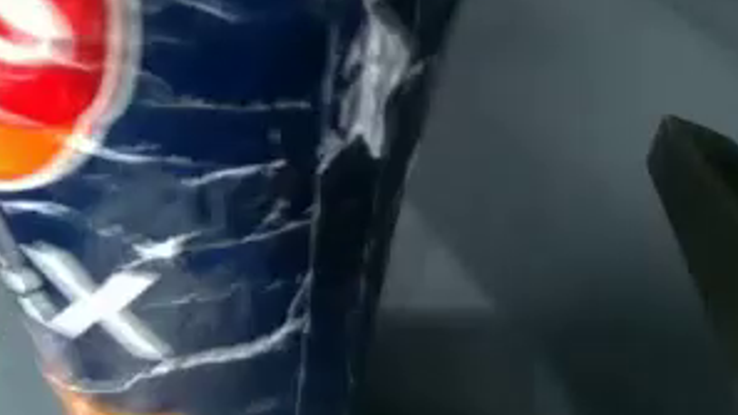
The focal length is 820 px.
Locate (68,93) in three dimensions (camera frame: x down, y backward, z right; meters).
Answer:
(-0.010, -0.071, -0.028)

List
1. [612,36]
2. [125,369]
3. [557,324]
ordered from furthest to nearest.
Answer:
[612,36] → [557,324] → [125,369]

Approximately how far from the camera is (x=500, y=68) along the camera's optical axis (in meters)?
0.313

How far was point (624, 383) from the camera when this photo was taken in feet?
0.773

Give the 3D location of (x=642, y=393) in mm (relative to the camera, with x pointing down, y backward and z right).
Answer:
(51, -235, 74)

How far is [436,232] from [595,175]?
0.062 m

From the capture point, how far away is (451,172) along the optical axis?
278mm

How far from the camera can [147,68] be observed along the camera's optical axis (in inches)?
2.74

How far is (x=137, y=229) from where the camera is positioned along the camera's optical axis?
0.281 ft

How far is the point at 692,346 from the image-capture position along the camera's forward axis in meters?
0.246

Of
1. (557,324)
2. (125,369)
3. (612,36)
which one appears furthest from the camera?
(612,36)

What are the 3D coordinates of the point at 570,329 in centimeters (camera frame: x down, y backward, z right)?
(3.5, -24.5, 5.8)

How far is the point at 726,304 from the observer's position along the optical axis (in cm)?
10.8

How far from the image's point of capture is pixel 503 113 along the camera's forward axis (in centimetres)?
29.8

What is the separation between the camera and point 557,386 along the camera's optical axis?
0.766 ft

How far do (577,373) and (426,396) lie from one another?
44 mm

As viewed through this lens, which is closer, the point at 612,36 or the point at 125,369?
the point at 125,369

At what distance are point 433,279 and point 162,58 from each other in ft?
0.619

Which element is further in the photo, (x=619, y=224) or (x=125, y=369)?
(x=619, y=224)

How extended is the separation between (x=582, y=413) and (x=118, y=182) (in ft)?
0.589

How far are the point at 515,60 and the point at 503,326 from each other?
0.388ft

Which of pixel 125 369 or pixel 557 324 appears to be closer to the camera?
pixel 125 369

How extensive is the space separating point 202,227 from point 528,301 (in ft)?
0.581
